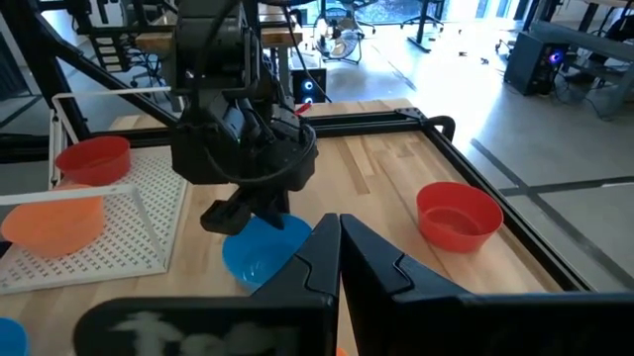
Side to side, the width of the red bowl at column 461, row 218 is about 115 mm.
The depth of the blue bowl at column 259, row 250 is 440 mm.
A straight line from the blue bowl at column 259, row 250 to the red bowl at column 461, row 218 would be 318 mm long.
